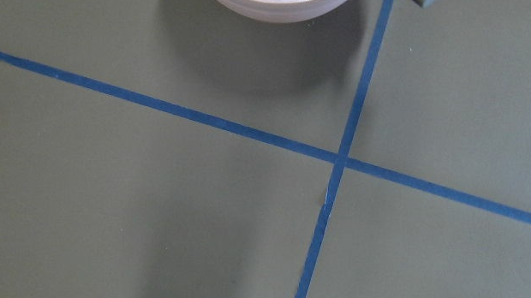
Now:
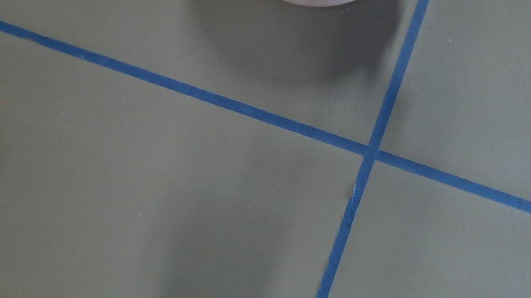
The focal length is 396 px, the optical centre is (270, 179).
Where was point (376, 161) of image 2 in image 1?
[346, 168]
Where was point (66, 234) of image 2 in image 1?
[48, 251]
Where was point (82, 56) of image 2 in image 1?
[56, 76]
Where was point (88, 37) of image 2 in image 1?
[61, 57]
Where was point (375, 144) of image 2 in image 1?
[344, 152]
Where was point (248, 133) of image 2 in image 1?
[223, 145]
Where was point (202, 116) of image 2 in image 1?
[177, 131]
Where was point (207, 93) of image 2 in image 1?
[181, 109]
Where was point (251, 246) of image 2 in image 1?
[230, 254]
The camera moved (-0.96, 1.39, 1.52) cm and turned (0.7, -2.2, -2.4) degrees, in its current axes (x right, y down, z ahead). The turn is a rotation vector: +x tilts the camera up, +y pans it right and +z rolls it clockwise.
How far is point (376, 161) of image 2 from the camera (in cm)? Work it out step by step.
In image 1: (346, 168)
Lens distortion: small
With the camera's turn undone = (346, 168) rotated by (-0.7, 2.2, 2.4) degrees = (362, 176)
Parallax in y = 176 - 161 = 15 px
Pixels from centre = 176 - 179 = -3 px
Depth = (focal length * move down - pixels from centre * move ahead) / parallax = (396 * 1.39 - (-3) * 1.52) / 15 = (550.44 - (-4.56)) / 15 = 555 / 15 = 37.0 cm
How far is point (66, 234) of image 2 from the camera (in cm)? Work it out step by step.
In image 1: (48, 251)
Lens distortion: small
With the camera's turn undone = (48, 251) rotated by (-0.7, 2.2, 2.4) degrees = (64, 246)
Parallax in y = 246 - 234 = 12 px
Pixels from centre = 246 - 179 = 67 px
Depth = (focal length * move down - pixels from centre * move ahead) / parallax = (396 * 1.39 - 67 * 1.52) / 12 = (550.44 - 101.84) / 12 = 448.6 / 12 = 37.4 cm
